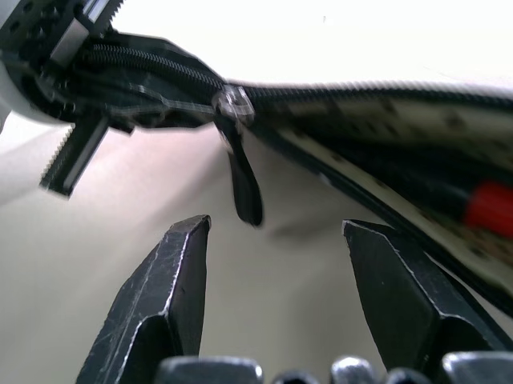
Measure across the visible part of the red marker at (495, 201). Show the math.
Physical size ~ 1.3 cm
Opposite edges: (487, 229), (501, 185)
Apparent size = sqrt((501 - 487)**2 + (229 - 185)**2) = 46 px
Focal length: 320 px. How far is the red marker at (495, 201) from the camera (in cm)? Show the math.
Depth = focal length * physical size / apparent size = 320 * 1.3 / 46 = 9.0 cm
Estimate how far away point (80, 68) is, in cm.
13.8
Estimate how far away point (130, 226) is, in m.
0.190
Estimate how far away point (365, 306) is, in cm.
9.0
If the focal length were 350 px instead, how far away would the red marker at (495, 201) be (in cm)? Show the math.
Depth = focal length * physical size / apparent size = 350 * 1.3 / 46 = 9.9 cm
